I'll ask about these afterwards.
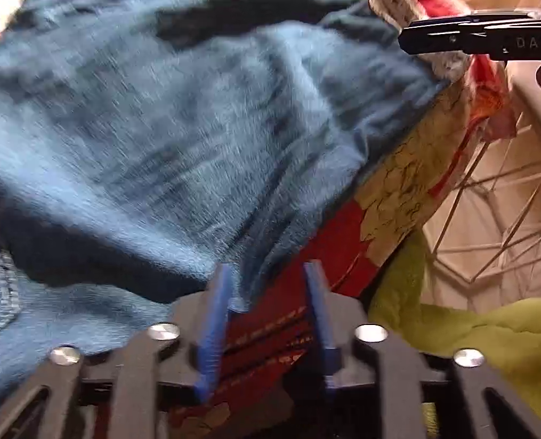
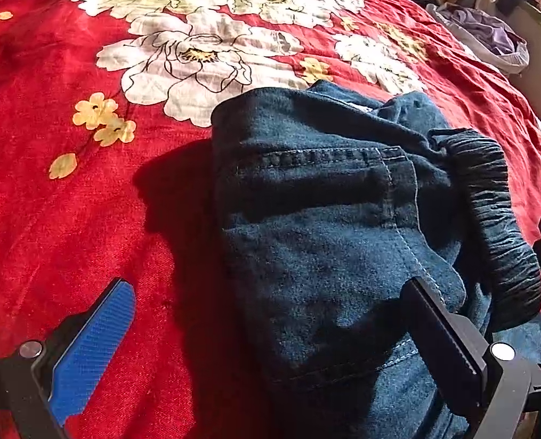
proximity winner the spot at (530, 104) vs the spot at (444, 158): The spot at (444, 158)
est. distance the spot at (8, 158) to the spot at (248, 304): 6 inches
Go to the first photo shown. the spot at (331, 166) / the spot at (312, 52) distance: 3 inches
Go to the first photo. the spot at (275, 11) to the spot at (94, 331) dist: 8 inches
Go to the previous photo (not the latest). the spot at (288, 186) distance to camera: 6 inches
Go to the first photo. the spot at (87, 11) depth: 6 inches
